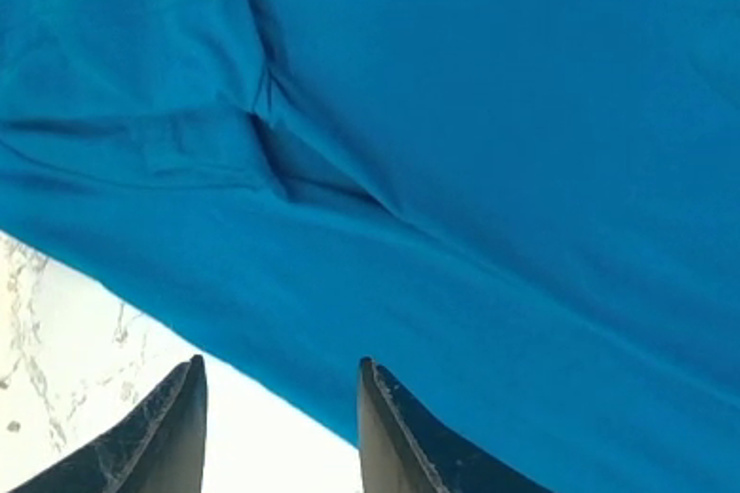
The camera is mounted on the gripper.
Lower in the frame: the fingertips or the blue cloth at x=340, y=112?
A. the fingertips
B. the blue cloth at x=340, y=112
A
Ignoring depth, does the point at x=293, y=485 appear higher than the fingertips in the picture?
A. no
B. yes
A
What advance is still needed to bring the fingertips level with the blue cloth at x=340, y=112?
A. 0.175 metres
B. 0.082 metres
A
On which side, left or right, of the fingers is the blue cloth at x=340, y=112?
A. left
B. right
B
